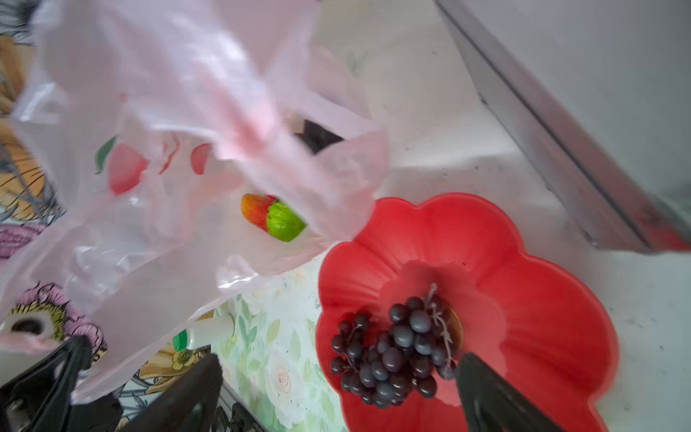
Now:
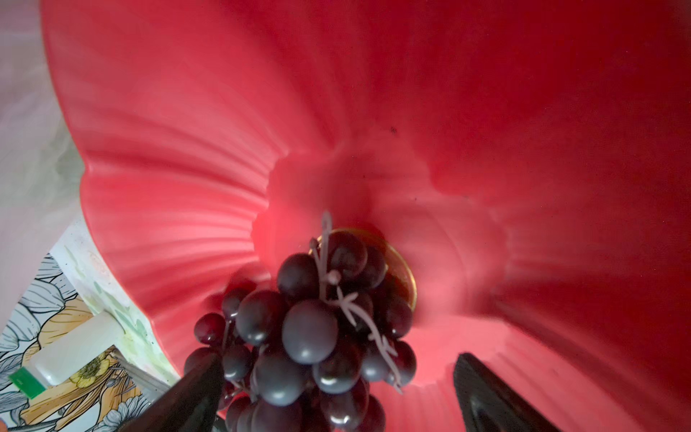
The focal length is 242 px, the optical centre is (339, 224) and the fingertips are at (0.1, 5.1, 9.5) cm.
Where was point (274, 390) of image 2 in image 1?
[401, 338]
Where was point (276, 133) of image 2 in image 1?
[416, 250]
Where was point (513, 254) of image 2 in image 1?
[510, 331]
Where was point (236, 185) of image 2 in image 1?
[388, 265]
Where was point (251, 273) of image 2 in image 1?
[369, 309]
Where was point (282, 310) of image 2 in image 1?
[409, 315]
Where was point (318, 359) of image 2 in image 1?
[423, 331]
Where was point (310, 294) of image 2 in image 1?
[421, 309]
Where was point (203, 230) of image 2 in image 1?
[363, 278]
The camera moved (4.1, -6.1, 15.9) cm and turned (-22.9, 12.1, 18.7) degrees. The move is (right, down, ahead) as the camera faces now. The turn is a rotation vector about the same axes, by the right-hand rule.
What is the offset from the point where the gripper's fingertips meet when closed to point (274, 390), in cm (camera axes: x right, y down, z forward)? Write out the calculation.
Same point in image 1: (401, 338)
Lens distortion: small
Corrected for the turn = (401, 338) rotated by (22.9, -12.1, -18.7) degrees = (360, 219)
Shift in y = 219 - 390 = -171 px
Pixels from centre = 219 - 224 = -5 px
Depth = (focal length × move down - pixels from centre × move ahead) / shift = (242 × (-6.1) - (-5) × 15.9) / (-171) = (-1476.2 - (-79.5)) / (-171) = -1396.7 / (-171) = 8.2 cm
Right of the camera ≈ -2.2 cm
Down from the camera ≈ 5.2 cm
Offset = (right, down, depth) - fingertips = (-2.2, 5.2, 8.2) - (0.1, 5.1, 9.5) = (-2.3, 0.1, -1.3) cm
Would closing now pinch that exact spot? maybe
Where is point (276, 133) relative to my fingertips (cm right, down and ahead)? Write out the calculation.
Same point in image 1: (416, 250)
Lens distortion: small
Corrected for the turn = (416, 250) rotated by (22.9, -12.1, -18.7) degrees = (354, 135)
Shift in x = 354 - 276 = 78 px
Pixels from centre = 354 - 339 = 15 px
Depth = (focal length × move right - pixels from centre × move ahead) / shift = (242 × 4.1 - 15 × 15.9) / 78 = (992.2 - 238.5) / 78 = 753.7 / 78 = 9.7 cm
Right of the camera ≈ -2.5 cm
Down from the camera ≈ -3.4 cm
Offset = (right, down, depth) - fingertips = (-2.5, -3.4, 9.7) - (0.1, 5.1, 9.5) = (-2.6, -8.5, 0.2) cm
Would closing now pinch that exact spot? no
